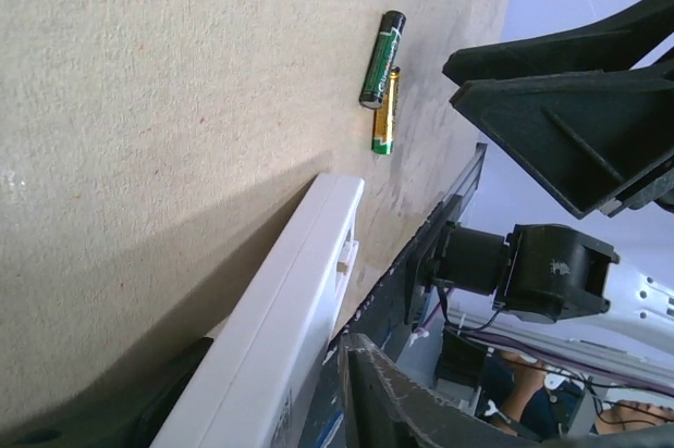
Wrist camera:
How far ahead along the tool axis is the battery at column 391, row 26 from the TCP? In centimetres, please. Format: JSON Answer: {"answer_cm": 13.7}
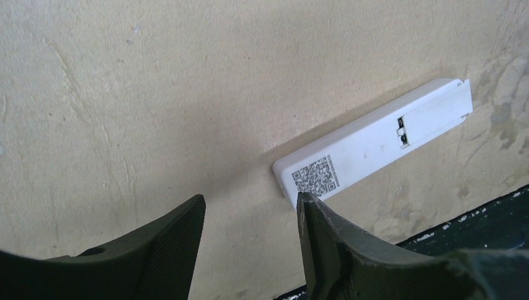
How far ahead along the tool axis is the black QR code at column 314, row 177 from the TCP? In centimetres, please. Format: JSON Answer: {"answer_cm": 2.4}
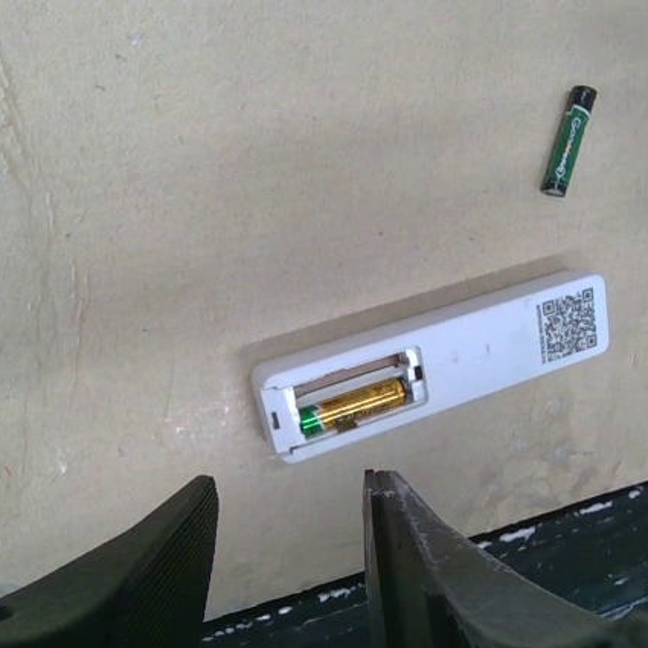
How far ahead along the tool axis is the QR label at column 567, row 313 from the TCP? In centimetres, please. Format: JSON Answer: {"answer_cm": 11.3}
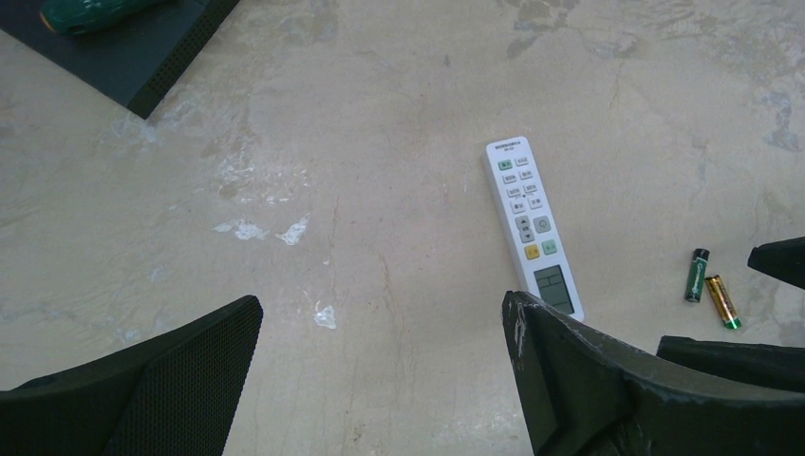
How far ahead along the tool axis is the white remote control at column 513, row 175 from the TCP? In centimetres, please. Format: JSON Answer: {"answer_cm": 16.0}
